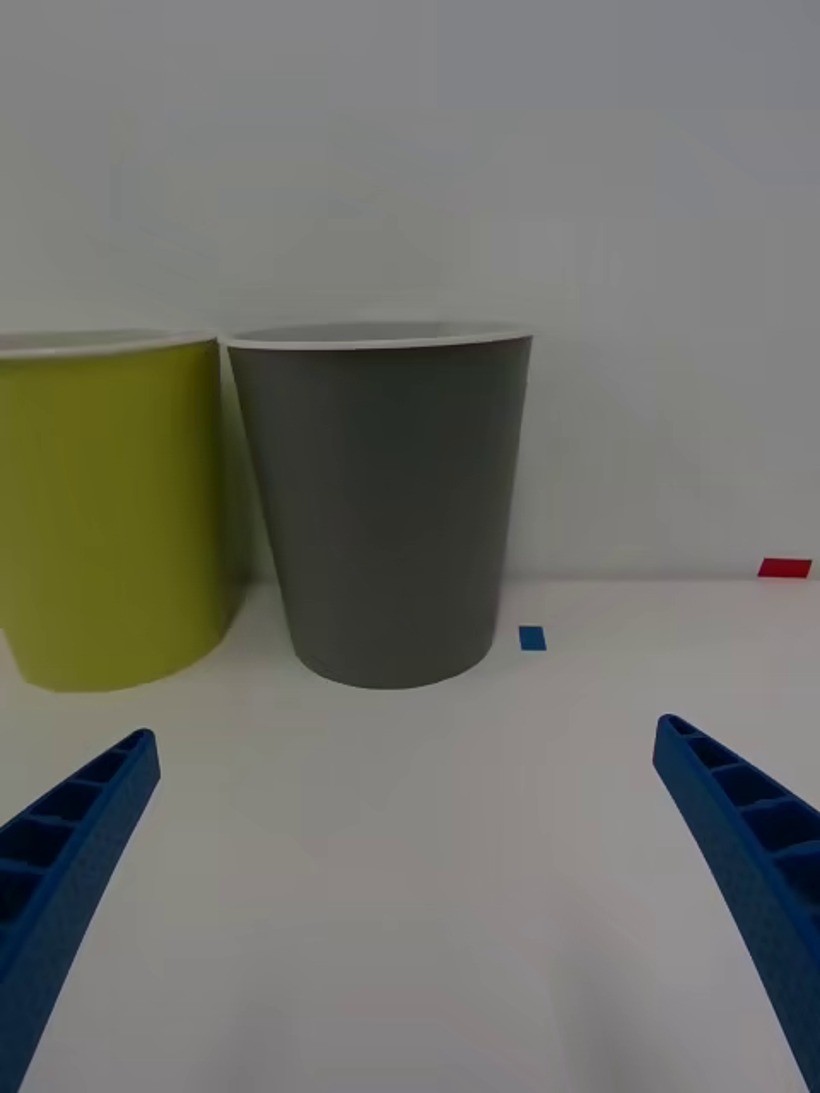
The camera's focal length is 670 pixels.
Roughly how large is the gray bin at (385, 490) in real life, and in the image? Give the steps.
Real size ≈ 27.7 cm
Edges: (379, 325), (379, 687)
Size in pixels = 687 - 325 = 362 px
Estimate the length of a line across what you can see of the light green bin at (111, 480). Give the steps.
Real size ≈ 27.2 cm
Edges: (113, 333), (113, 689)
Size in pixels = 689 - 333 = 356 px
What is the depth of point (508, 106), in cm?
45.5
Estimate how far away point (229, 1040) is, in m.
0.247
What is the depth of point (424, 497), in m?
0.395
